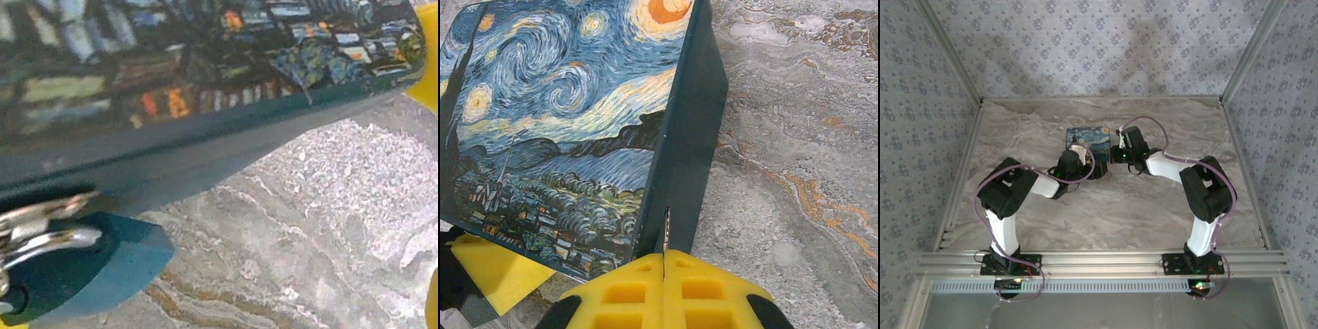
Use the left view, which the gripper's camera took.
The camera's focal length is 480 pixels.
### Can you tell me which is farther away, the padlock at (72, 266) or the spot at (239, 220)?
Looking at the padlock at (72, 266) and the spot at (239, 220), the one further back is the spot at (239, 220).

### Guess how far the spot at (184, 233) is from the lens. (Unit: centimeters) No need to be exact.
From the viewpoint of this photo, the spot at (184, 233) is 14 cm away.

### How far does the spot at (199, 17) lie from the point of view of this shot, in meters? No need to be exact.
The estimated depth of the spot at (199, 17) from the camera is 0.06 m.

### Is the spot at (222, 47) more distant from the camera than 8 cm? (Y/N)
N

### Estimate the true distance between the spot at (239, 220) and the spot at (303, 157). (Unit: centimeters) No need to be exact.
The distance from the spot at (239, 220) to the spot at (303, 157) is 4 cm.

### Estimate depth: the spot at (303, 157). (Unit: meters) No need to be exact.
The distance from the camera to the spot at (303, 157) is 0.17 m.

